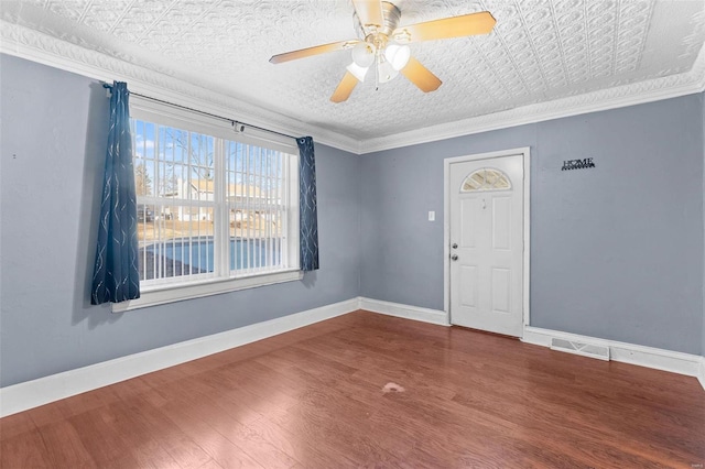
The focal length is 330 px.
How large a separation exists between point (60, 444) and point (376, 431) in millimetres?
1846

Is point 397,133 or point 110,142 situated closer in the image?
point 110,142

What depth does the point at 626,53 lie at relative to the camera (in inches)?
97.8

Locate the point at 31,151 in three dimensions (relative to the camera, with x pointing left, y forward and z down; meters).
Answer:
(2.23, 2.32, -0.58)

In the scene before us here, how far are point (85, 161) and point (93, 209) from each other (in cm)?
37

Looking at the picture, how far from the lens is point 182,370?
2.94 metres

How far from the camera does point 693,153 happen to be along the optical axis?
2838 mm

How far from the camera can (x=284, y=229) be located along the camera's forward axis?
13.9 feet

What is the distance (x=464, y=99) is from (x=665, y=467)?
3.11 meters

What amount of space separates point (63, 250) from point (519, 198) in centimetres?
425

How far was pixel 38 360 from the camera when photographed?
2342mm

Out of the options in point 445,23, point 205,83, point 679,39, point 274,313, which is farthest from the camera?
point 274,313

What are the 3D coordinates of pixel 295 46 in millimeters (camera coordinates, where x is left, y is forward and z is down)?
(406, 2391, -1344)

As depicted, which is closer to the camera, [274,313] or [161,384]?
[161,384]

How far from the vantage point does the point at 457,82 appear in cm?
299

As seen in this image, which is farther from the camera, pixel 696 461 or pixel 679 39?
pixel 679 39

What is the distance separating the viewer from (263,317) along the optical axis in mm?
3811

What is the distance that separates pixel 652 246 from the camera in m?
3.02

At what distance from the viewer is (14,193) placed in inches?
89.1

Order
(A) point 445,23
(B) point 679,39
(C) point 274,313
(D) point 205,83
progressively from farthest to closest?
(C) point 274,313
(D) point 205,83
(B) point 679,39
(A) point 445,23

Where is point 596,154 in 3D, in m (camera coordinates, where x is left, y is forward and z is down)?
(-2.39, 3.28, -0.78)

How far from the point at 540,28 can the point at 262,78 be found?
215 cm

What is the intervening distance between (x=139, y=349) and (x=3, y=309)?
0.92 metres
